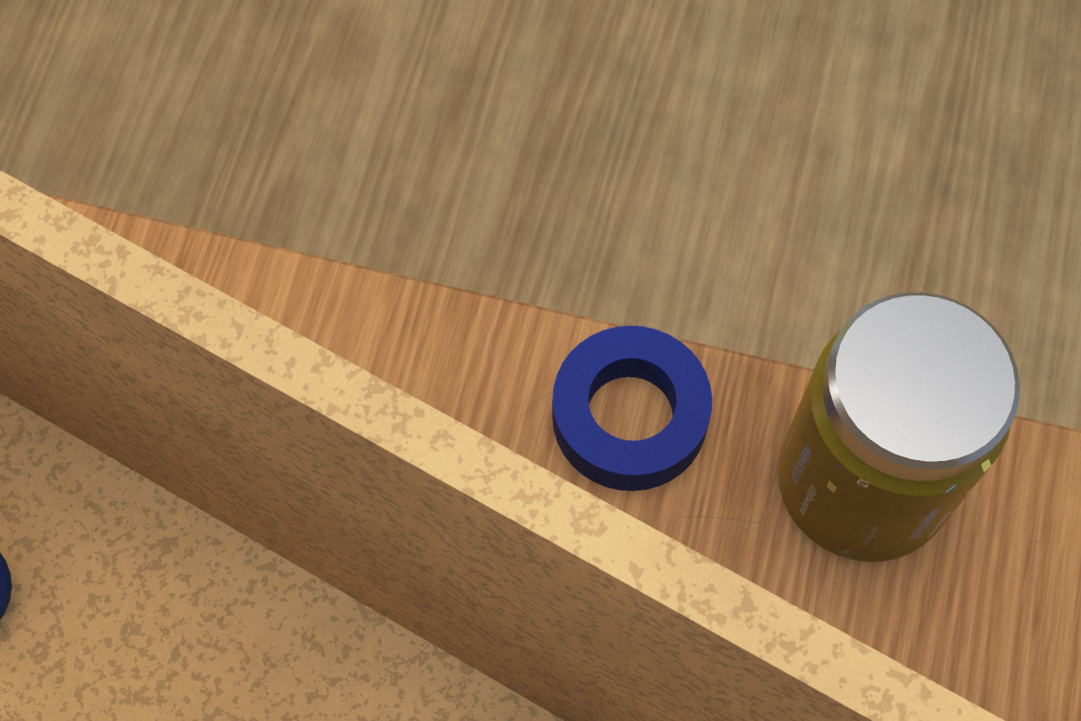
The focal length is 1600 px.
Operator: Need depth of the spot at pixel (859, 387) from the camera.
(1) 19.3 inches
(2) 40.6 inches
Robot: (1)
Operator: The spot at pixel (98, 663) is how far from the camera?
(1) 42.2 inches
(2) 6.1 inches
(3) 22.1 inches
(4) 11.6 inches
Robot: (3)
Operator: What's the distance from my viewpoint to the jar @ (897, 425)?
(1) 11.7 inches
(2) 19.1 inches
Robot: (2)
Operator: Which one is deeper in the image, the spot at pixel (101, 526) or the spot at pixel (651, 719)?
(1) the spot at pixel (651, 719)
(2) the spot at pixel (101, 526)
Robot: (2)
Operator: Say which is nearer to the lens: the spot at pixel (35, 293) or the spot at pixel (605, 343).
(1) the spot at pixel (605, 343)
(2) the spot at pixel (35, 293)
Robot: (2)
